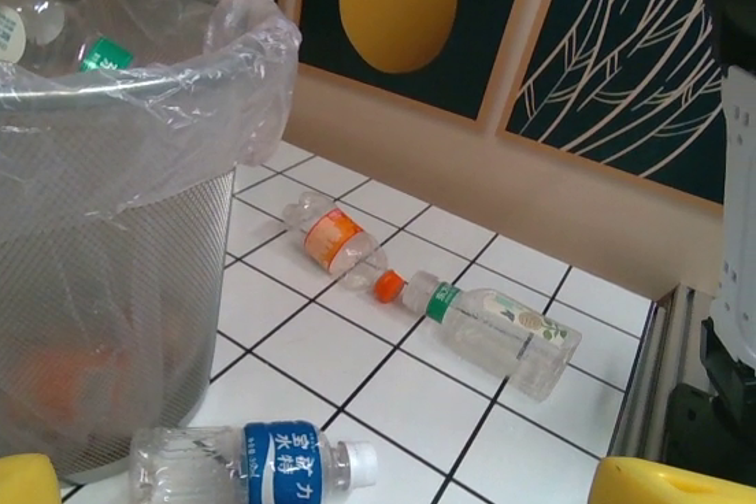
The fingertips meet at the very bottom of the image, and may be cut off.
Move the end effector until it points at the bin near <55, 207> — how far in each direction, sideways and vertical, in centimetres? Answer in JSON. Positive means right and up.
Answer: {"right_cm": -10.8, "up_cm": 0.3}
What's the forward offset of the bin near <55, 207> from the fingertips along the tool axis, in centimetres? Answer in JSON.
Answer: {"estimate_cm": 14.1}
